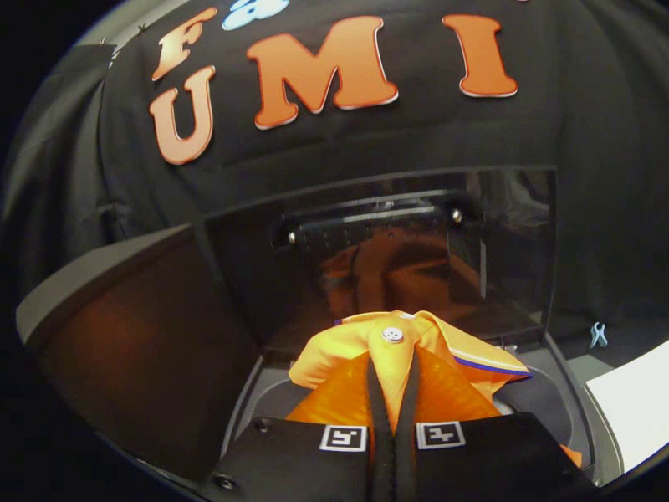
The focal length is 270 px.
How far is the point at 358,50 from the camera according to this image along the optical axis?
0.49 m

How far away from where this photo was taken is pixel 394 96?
20.99 inches

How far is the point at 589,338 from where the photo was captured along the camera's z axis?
2.342ft

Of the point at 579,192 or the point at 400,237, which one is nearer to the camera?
the point at 400,237

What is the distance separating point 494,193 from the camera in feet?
0.78

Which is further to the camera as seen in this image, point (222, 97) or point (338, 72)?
point (222, 97)

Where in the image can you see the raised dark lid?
(385, 256)

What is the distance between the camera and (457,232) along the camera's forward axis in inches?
10.35

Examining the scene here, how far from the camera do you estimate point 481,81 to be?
458 mm

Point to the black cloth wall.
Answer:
(645,181)

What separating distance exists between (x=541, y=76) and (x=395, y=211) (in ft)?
2.22

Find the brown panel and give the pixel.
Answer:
[160, 348]

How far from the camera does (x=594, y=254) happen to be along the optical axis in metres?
0.57

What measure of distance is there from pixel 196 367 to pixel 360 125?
0.65 metres

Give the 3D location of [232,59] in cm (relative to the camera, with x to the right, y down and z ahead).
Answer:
(-36.1, -63.1, 55.7)

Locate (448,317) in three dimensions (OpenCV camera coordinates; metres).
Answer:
(0.139, 0.099, 0.307)

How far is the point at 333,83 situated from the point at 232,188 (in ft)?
1.44

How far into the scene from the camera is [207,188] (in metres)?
0.76

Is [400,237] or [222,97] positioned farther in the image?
[222,97]

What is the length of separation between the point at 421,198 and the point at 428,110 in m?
0.44

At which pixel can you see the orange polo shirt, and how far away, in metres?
[406, 348], 0.130 metres
